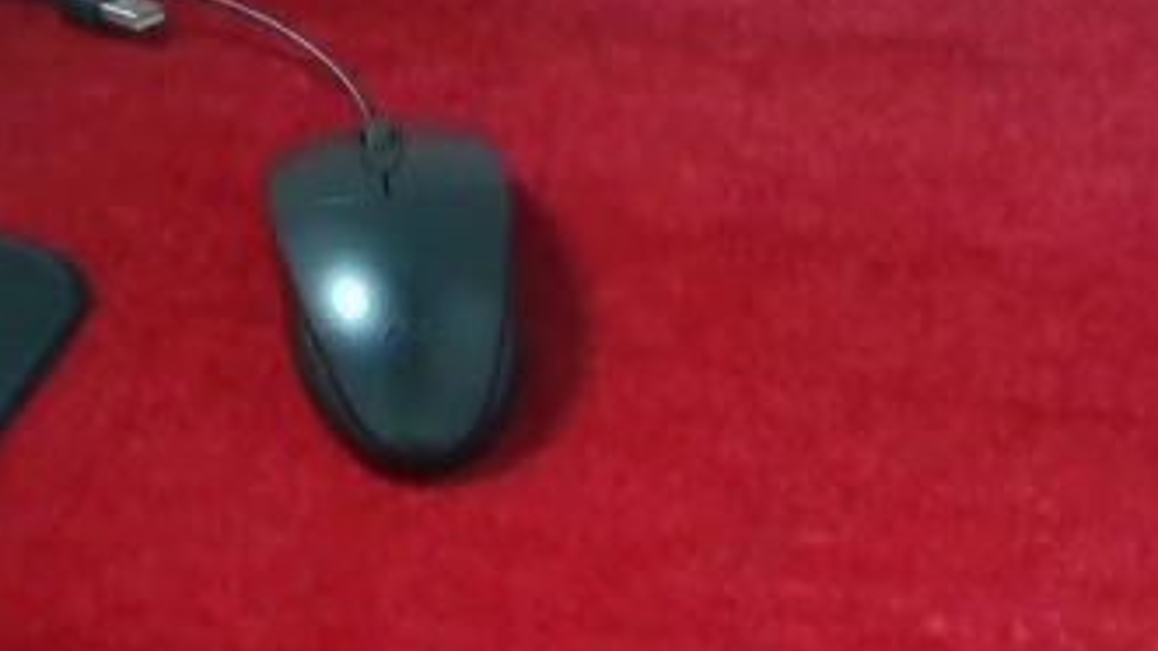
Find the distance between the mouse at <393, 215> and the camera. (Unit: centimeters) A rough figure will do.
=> 49 centimeters.
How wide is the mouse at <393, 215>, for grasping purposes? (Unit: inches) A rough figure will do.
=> 2 inches.
